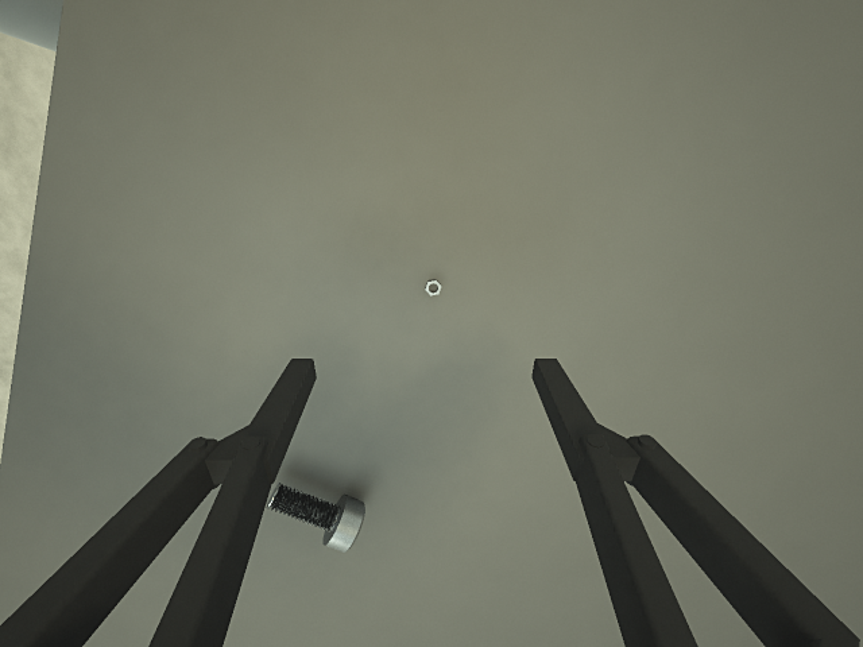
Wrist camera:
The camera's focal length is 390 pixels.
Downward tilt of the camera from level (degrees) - 69 degrees
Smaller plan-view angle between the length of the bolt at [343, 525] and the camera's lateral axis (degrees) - 32 degrees
